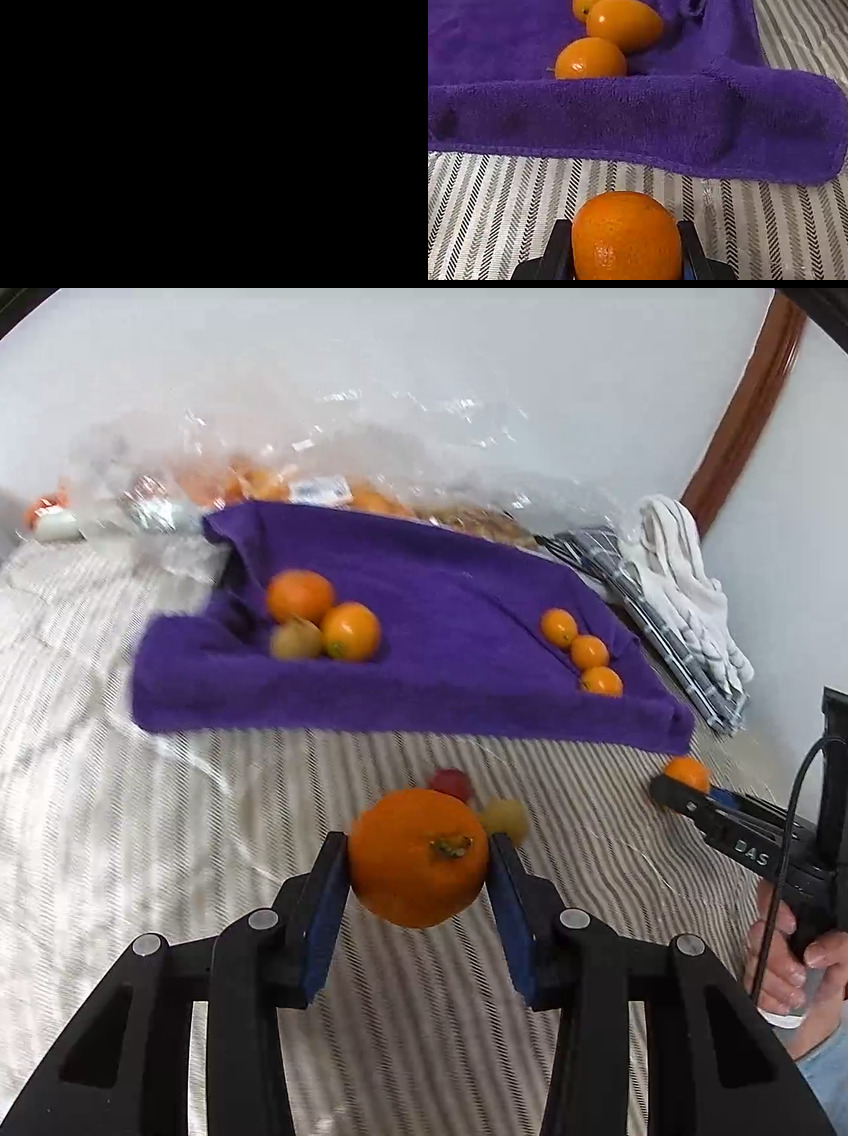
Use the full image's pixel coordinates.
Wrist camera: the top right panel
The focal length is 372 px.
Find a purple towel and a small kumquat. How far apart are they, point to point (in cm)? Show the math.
Purple towel: pixel (521, 16), depth: about 24.9 cm
Small kumquat: pixel (626, 257), depth: about 9.2 cm
Difference across the image: about 13.8 cm
Depth difference = 24.9 - 9.2 = 15.7 cm
Distance = sqrt(difference across the image^2 + depth difference^2) = sqrt(13.8^2 + 15.7^2) = 20.9 cm
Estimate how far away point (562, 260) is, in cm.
9.5
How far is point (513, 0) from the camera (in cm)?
27.0
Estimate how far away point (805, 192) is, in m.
0.136
